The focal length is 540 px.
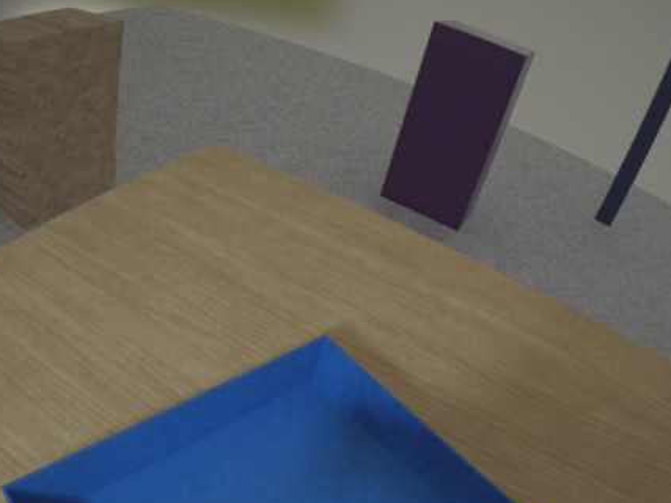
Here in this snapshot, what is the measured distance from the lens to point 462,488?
0.995 feet

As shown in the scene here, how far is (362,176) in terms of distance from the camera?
2.817m

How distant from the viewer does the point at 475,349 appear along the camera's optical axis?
459mm

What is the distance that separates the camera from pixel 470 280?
54.9 centimetres

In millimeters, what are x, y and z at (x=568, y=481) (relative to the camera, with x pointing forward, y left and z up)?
(353, -174, -171)

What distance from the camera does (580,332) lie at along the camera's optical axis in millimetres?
518

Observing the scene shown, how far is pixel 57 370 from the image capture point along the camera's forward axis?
341 mm

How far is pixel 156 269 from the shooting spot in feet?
1.489

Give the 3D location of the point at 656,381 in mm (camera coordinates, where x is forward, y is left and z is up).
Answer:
(478, -329, -129)

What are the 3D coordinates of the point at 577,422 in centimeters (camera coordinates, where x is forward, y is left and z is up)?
(40.8, -20.4, -14.2)

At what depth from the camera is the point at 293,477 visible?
1.032ft

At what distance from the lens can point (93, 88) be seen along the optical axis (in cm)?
187.5
